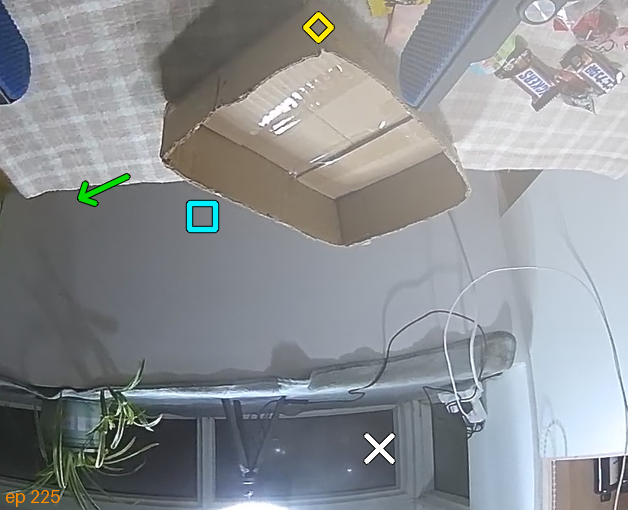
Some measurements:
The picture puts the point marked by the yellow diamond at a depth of 247 millimeters.
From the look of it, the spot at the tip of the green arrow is 838 millimeters from the camera.
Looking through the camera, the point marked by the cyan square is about 852 millimeters away.
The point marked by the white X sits 1480 millimeters from the camera.
